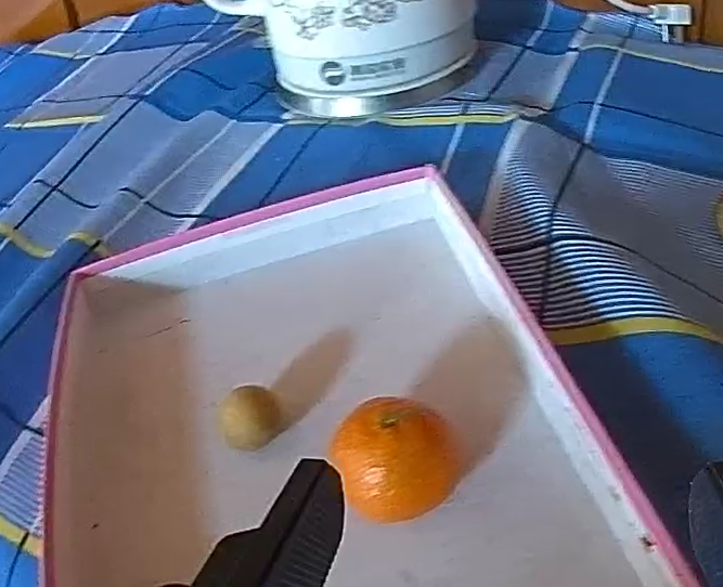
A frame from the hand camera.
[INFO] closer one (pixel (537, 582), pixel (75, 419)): Pixel (537, 582)
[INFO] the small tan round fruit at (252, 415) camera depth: 238 millimeters
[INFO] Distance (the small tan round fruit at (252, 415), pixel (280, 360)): 46 millimeters
